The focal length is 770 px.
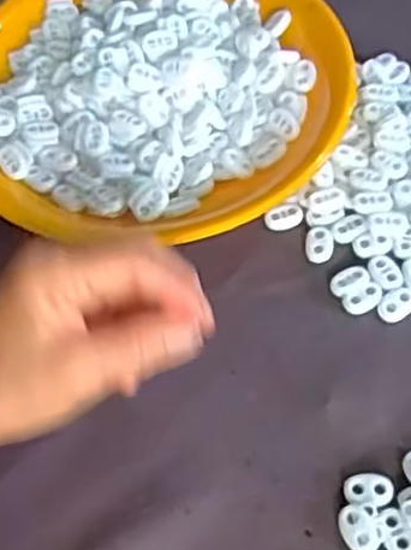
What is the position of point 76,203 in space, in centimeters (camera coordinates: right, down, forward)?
(-7.3, -4.0, 43.8)

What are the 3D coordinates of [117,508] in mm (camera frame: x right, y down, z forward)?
(-41, 108, 363)

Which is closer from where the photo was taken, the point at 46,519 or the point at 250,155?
the point at 46,519

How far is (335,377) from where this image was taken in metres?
0.393

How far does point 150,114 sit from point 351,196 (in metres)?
0.129

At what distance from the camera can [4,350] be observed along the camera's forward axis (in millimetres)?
307

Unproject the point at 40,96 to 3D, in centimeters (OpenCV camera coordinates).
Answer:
(-10.0, -10.8, 46.9)

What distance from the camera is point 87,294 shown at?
12.42 inches

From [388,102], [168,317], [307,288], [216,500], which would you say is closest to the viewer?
[168,317]

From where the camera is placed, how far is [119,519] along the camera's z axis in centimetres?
36.1

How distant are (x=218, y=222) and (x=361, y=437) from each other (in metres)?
0.131

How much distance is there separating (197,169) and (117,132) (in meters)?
0.052

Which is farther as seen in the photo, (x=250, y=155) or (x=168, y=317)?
(x=250, y=155)

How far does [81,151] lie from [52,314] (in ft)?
0.551

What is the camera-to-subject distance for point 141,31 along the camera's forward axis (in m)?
0.485

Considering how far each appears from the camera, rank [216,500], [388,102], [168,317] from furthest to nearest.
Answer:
1. [388,102]
2. [216,500]
3. [168,317]

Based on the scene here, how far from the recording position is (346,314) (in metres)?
0.413

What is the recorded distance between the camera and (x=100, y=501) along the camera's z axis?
365mm

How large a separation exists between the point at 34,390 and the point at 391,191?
237 millimetres

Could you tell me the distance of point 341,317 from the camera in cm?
41.2

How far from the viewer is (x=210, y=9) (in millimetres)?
511

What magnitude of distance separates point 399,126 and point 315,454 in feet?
0.685
